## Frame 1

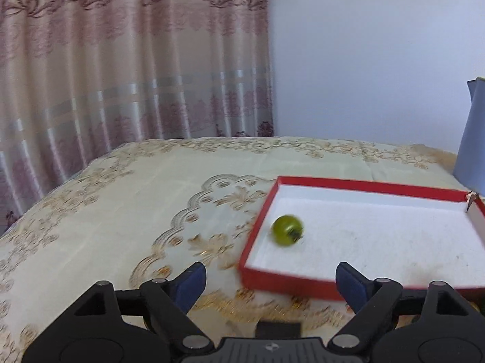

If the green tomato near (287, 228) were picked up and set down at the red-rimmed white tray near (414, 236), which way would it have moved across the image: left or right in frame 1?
right
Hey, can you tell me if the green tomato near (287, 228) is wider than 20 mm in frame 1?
Yep
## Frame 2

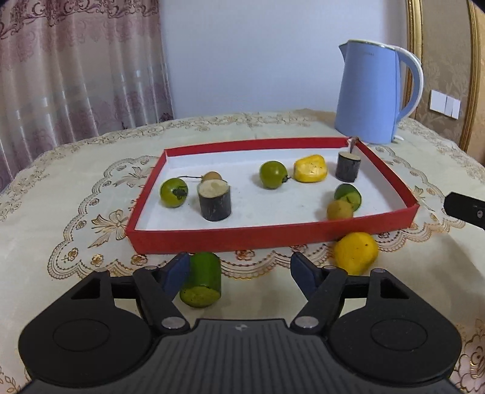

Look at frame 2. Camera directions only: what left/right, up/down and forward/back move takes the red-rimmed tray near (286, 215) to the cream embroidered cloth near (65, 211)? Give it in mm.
left 322, then up 0, then forward 23
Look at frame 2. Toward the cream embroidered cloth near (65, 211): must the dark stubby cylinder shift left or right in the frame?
left
